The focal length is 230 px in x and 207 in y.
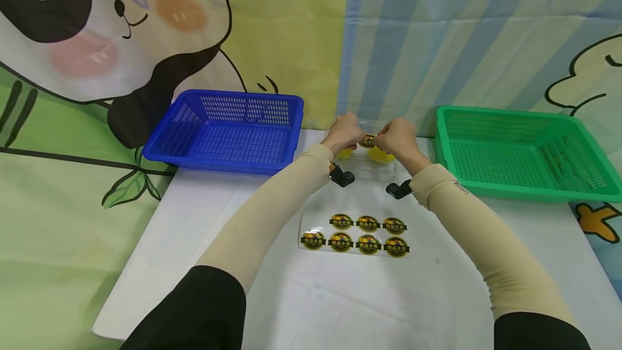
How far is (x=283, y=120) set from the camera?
2.232 feet

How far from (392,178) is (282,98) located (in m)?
0.38

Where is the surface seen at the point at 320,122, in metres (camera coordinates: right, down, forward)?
(0.020, -0.174, 0.668)

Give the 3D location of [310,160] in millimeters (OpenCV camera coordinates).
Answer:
(-4, -27, 361)

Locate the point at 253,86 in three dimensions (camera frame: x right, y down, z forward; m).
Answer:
(-0.161, -0.266, 0.610)

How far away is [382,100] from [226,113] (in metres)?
0.45

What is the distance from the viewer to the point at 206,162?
0.61 meters

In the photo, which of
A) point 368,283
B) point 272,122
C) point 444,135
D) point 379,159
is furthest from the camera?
point 272,122

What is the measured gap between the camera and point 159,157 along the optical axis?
0.55m

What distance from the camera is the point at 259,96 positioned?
63.1 cm

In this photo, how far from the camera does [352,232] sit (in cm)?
49.9

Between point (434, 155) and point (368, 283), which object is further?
point (434, 155)

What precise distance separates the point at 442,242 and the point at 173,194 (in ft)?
2.14

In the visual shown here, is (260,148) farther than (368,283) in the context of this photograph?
Yes

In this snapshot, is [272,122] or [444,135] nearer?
[444,135]

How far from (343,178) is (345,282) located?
0.781 ft

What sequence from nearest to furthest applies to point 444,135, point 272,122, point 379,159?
point 444,135, point 379,159, point 272,122

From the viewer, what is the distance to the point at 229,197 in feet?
1.88

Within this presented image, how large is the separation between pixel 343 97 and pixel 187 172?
1.504 feet

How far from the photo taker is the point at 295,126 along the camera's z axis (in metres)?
0.57

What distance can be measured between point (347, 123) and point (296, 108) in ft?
0.68

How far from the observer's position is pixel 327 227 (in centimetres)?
50.8

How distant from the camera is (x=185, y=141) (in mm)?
631
